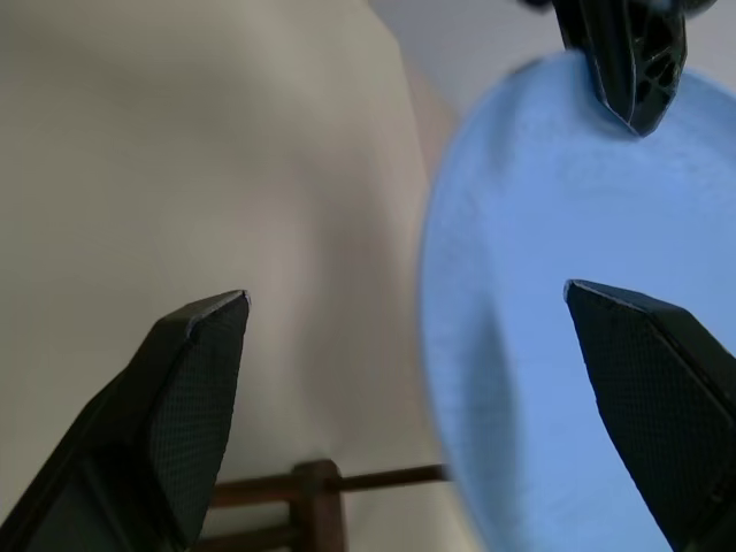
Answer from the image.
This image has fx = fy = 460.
In camera coordinates, point 651,388 has a depth of 73 mm.
Along the camera's viewing axis, point 491,345 is 119 mm out.
Of point 648,354 and point 478,138, the one in front from the camera's view is point 648,354.
The z-distance from the camera to point 574,73 is 155 mm.
